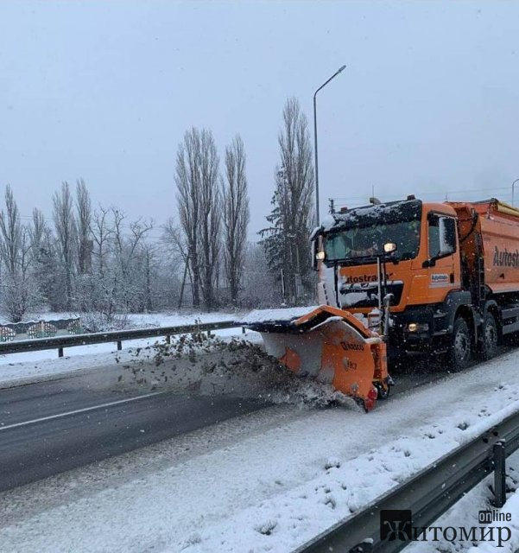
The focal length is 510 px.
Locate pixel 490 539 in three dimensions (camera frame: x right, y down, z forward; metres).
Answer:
(1.35, 1.53, 2.99)

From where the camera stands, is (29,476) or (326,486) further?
(29,476)

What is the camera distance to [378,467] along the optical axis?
14.7 ft

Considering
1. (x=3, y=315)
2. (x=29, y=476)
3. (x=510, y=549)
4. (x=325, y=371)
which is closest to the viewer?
(x=510, y=549)

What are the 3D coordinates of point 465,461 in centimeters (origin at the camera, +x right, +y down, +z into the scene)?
(138, 124, 344)

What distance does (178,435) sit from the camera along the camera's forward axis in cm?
595

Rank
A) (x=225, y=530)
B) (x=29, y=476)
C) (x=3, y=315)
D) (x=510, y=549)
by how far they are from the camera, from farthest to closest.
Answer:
(x=3, y=315) → (x=29, y=476) → (x=225, y=530) → (x=510, y=549)

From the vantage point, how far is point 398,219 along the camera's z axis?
8430 millimetres

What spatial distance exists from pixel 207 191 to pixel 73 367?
27.7m

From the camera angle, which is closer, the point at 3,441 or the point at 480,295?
the point at 3,441

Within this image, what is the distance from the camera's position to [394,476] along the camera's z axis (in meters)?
4.28

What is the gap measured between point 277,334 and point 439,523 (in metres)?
4.31

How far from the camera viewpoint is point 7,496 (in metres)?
4.42

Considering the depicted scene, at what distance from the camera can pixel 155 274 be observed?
45875 mm

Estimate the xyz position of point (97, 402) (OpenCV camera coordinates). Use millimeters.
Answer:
(-2541, 1966, 8055)

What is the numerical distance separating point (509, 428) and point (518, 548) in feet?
4.47

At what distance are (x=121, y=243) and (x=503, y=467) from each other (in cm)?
4478

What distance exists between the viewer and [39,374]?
36.5ft

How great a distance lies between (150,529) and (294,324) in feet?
10.1

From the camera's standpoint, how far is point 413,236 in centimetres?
823

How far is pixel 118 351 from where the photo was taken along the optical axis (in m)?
13.7

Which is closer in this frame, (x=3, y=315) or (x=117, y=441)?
(x=117, y=441)

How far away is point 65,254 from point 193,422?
151 ft
